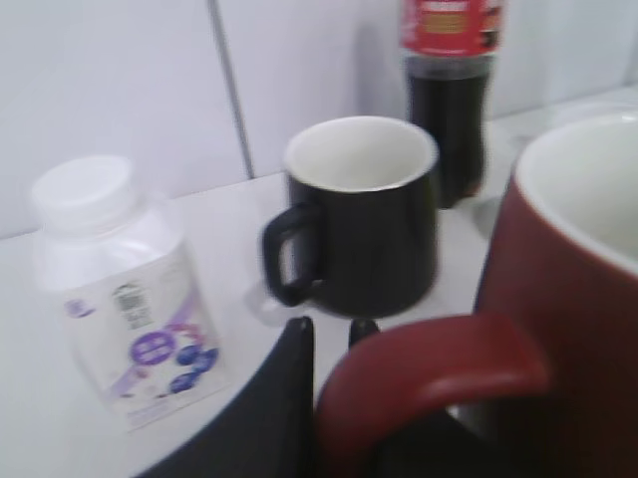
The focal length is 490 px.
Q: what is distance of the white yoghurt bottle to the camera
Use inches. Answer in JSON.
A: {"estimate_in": 7.6}
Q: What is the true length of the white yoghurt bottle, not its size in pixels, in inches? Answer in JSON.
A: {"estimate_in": 5.0}
